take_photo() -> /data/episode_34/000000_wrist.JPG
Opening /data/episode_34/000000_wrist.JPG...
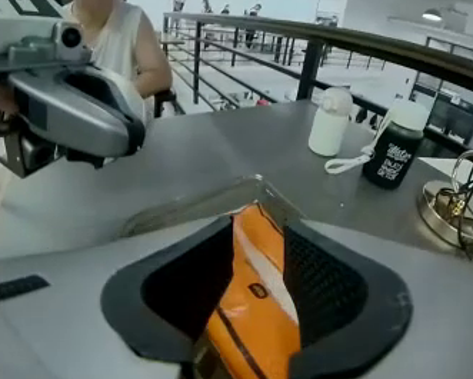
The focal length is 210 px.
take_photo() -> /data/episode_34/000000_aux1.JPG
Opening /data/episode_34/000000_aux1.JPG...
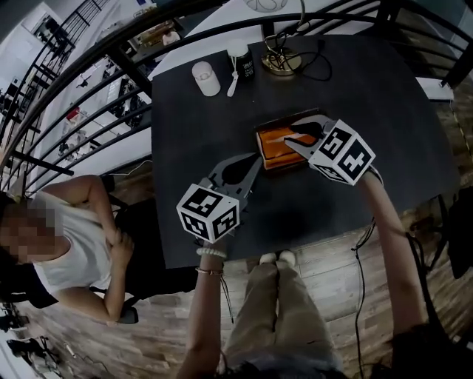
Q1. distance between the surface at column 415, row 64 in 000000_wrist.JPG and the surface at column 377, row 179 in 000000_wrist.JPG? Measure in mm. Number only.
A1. 407

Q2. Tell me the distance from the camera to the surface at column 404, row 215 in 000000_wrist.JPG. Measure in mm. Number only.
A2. 313

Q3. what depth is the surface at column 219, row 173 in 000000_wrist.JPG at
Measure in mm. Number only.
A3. 361

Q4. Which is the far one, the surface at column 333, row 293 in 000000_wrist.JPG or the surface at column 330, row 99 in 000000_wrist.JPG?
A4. surface at column 330, row 99 in 000000_wrist.JPG

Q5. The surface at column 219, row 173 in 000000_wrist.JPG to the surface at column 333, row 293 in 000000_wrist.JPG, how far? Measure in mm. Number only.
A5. 292

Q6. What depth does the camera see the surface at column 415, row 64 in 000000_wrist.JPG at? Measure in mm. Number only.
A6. 423

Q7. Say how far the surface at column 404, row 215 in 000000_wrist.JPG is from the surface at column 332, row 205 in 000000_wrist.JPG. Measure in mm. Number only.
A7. 131

